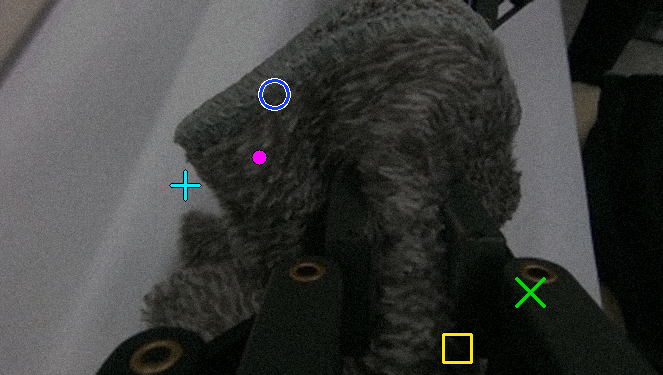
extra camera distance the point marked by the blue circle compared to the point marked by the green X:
26 millimeters
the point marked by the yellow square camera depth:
82 millimeters
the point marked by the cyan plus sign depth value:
219 millimeters
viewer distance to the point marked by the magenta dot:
95 millimeters
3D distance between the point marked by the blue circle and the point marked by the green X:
62 millimeters
